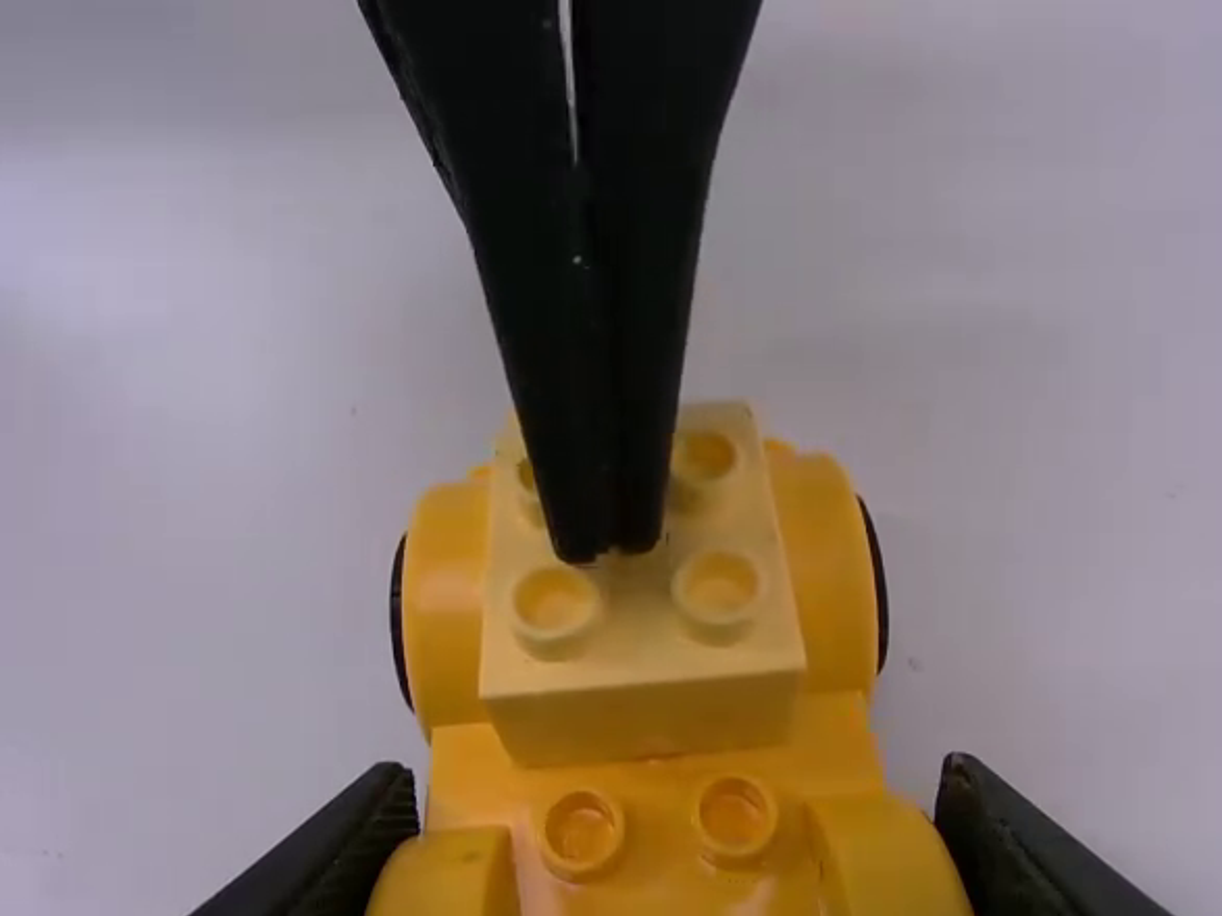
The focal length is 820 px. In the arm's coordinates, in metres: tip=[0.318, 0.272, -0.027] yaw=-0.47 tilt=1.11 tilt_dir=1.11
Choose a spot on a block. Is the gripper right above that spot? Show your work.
Block: pixel (669, 650)
Where the gripper would land: (674, 808)
Gap right in the image ~ 0.000 m
Gap up in the image ~ 0.005 m
Image right, in the arm's axes = (cos(yaw), sin(yaw)) = (cos(-0.47), sin(-0.47)) = (0.892, -0.453)
Image up, in the arm's axes = (-sin(yaw), cos(yaw)) = (0.453, 0.892)
Move = gap right * image right + gap up * image up = 0.000 * (0.892, -0.453) + 0.005 * (0.453, 0.892) = (0.002, 0.004) m
Goal = tip + move = (0.318, 0.272) + (0.002, 0.004) = (0.320, 0.276) m
Length of the move = sqrt(0.002**2 + 0.004**2) = 0.004 m
Lined up (within 0.02 m)? 0.004 < 0.02, so yes
